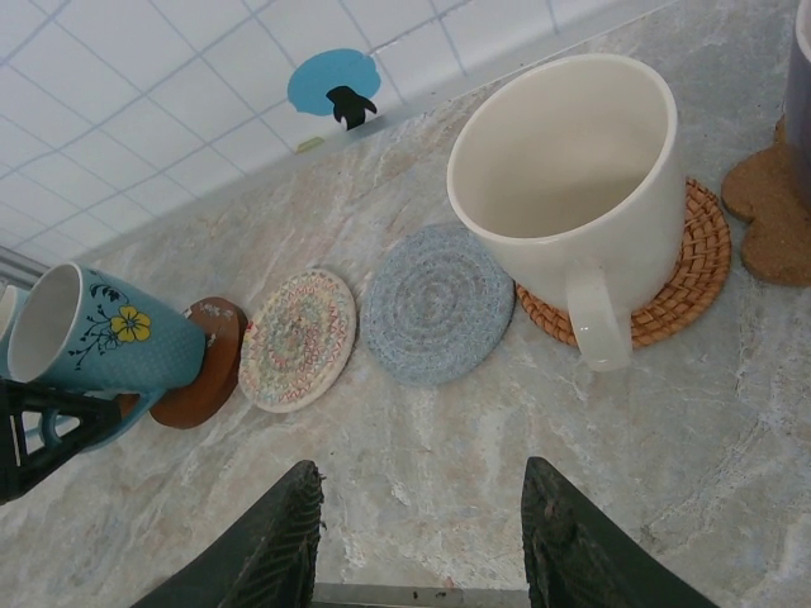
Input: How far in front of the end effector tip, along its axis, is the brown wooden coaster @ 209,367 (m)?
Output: About 0.250 metres along the axis.
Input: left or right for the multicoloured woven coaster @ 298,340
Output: Left!
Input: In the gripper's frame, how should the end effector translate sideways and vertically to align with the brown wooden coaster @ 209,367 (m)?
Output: Move the gripper 0.160 metres left and 0.138 metres down.
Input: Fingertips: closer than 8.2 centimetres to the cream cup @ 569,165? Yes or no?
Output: No
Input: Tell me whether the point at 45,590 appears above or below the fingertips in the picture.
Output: The point at 45,590 appears below the fingertips in the picture.
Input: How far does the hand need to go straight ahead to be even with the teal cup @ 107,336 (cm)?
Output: The teal cup @ 107,336 is 19.6 centimetres ahead.
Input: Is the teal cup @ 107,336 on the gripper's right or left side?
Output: From what I can see, left.
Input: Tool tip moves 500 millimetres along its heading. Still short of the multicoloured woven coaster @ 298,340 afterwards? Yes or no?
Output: No
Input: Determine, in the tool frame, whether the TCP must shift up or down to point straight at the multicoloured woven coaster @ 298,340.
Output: Shift down.
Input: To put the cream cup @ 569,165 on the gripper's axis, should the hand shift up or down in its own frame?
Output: For pointing at the cream cup @ 569,165, the required vertical shift in the gripper's own frame is up.
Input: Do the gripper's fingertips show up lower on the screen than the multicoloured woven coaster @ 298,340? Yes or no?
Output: Yes.
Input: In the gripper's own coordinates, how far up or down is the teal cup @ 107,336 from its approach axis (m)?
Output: For the arm to point straight at the teal cup @ 107,336, its up/down shift in the end effector's frame is 0.080 metres down.
